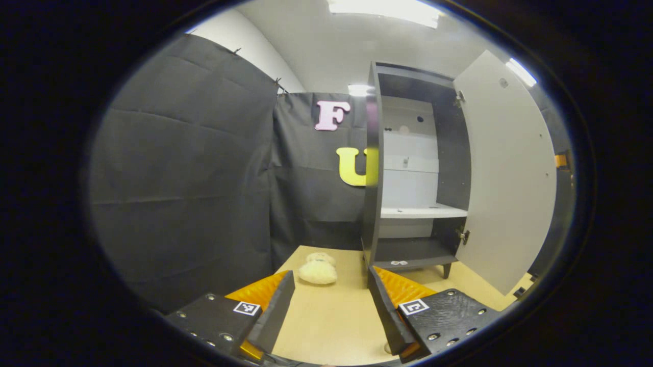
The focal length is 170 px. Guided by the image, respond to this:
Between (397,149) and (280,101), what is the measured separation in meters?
1.226

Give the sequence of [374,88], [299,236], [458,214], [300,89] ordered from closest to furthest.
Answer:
[458,214], [374,88], [299,236], [300,89]

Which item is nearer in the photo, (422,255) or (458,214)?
(458,214)

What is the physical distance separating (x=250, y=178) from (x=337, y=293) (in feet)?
3.095

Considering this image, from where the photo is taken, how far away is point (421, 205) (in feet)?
2.294

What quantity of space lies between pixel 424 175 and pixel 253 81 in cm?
143.2

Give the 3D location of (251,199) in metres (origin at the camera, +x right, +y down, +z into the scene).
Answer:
(-0.515, 0.111, 1.032)

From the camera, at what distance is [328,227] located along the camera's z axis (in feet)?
3.929

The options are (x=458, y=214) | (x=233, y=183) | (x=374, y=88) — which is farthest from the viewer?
(x=233, y=183)

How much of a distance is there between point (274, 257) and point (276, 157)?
0.937 m

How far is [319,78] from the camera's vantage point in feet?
9.252

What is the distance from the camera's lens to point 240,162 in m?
0.944

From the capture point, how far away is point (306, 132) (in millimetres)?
1318

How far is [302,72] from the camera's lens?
2.604m

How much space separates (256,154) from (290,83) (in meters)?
2.422

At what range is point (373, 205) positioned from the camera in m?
0.544

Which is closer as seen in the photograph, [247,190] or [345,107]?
[247,190]

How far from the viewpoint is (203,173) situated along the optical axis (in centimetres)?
66.1

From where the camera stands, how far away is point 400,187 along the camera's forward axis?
74.6 centimetres

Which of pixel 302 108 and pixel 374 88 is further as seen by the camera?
pixel 302 108

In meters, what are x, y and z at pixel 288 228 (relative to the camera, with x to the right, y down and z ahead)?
(-0.303, 0.389, 1.224)

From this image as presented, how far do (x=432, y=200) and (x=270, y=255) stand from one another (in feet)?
3.971

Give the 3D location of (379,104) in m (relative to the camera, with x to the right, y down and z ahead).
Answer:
(0.180, -0.311, 0.471)
